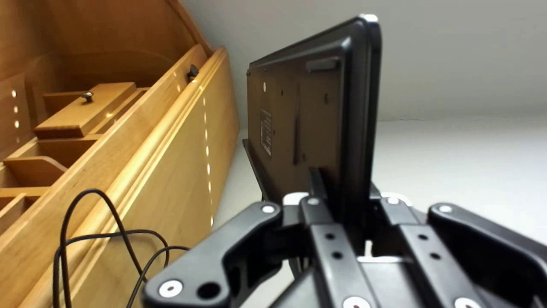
How much more distant from the viewpoint is point 227,17 than point 129,294, in millimetres?
Answer: Around 479 millimeters deeper.
Depth-wise, which is further back, point 224,245 or point 93,177?
Answer: Point 93,177 lies farther out.
Camera distance of point 14,276, in millimetres?
Answer: Depth: 239 millimeters.
How far away from the viewer does point 102,51 sit, in millimetres?
Answer: 762 millimeters or so.
Measure point 14,276 to point 227,17, straight line. Give it in millimetres.
Answer: approx 704 millimeters
Depth of point 365,98 from the viewer, in millimetres?
Answer: About 114 millimeters from the camera.
